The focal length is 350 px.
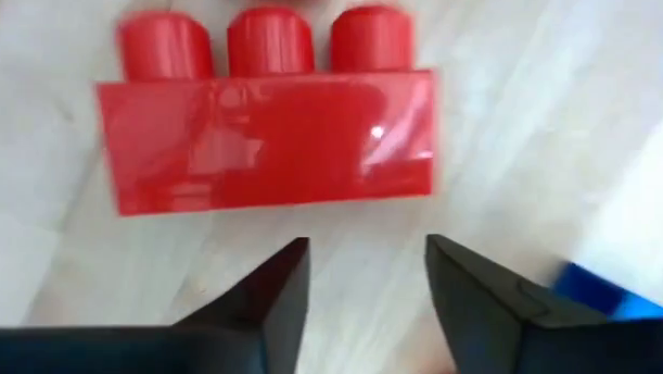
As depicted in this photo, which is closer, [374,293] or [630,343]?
[630,343]

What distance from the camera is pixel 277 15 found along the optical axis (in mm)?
92

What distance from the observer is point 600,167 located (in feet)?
0.473

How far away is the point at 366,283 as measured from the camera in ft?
0.475

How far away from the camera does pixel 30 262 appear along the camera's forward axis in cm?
13.1

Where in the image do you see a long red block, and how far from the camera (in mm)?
(266, 135), 96 mm

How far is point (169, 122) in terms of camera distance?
0.304ft

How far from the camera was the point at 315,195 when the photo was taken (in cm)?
10.1

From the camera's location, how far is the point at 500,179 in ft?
0.464

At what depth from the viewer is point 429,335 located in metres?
0.152

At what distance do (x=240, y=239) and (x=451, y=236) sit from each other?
86 mm

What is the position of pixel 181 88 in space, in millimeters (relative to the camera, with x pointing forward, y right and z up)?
(92, -39, 26)

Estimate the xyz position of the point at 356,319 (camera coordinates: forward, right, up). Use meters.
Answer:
(0.148, 0.011, -0.056)

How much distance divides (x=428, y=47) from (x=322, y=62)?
0.129 ft

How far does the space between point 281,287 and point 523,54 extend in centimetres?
12.5

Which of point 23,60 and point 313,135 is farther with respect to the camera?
point 23,60

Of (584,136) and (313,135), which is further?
(584,136)

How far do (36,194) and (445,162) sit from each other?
15.4 cm
